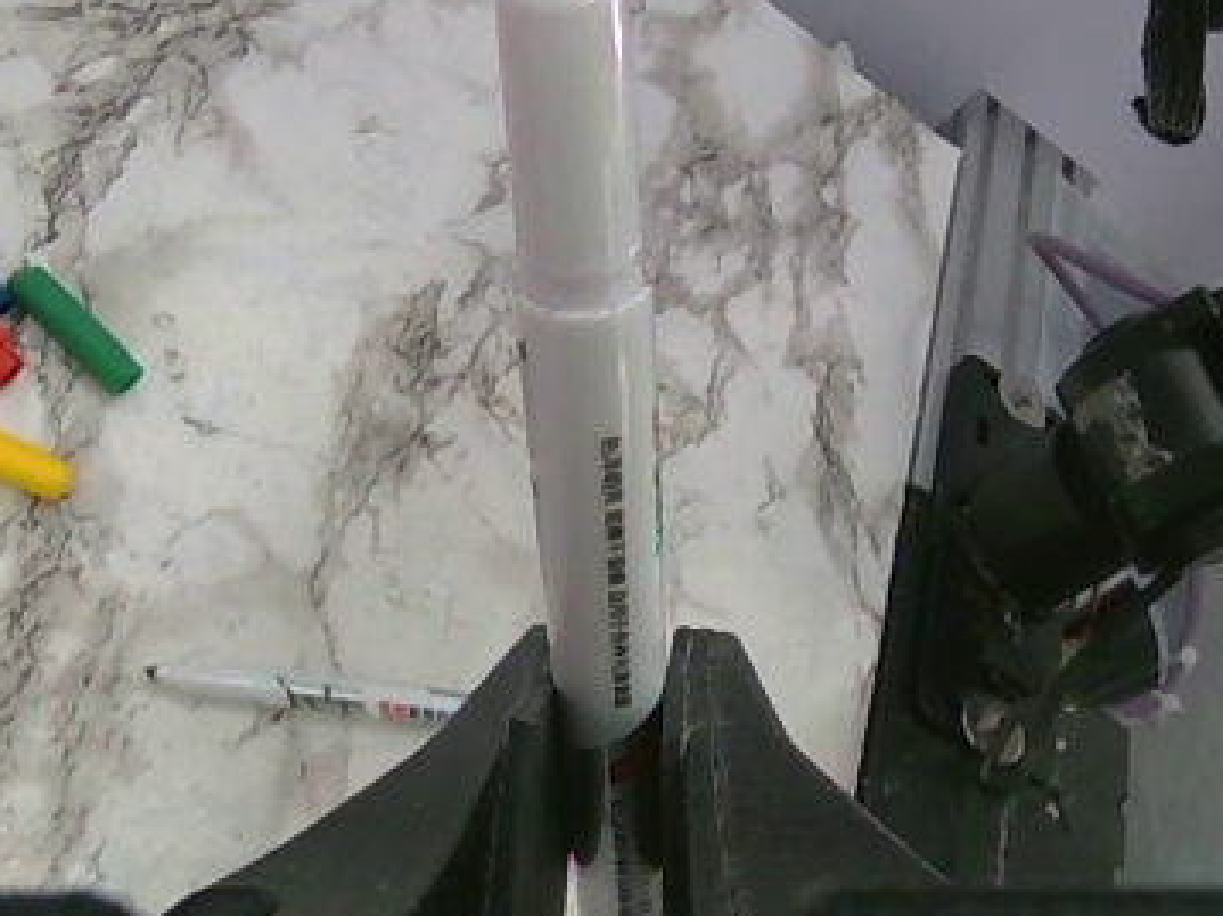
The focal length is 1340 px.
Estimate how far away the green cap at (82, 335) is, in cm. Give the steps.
True span ≈ 4.3 cm
Edges: (14, 272), (132, 380)
Span in the image = √((132 − 14)² + (380 − 272)²) = 160 px
Depth = focal length × true span / span in the image = 1340 × 4.3 / 160 = 36.0 cm
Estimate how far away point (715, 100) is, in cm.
61.3
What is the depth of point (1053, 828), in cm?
50.9
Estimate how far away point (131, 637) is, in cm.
34.9
